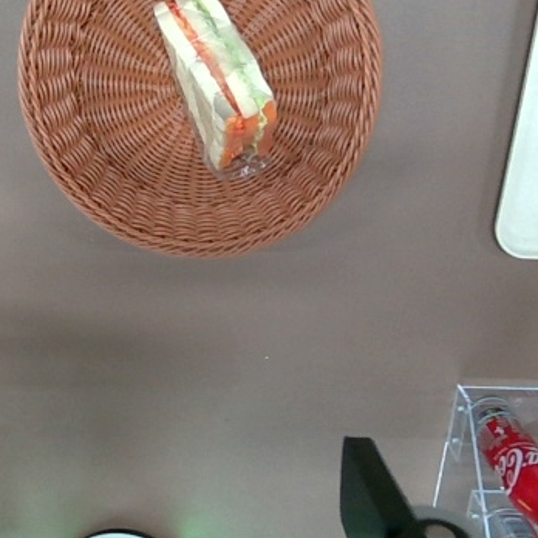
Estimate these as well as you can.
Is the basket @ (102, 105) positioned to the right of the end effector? No.
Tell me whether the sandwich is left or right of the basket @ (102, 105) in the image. Right.
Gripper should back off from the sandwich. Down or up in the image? Down.
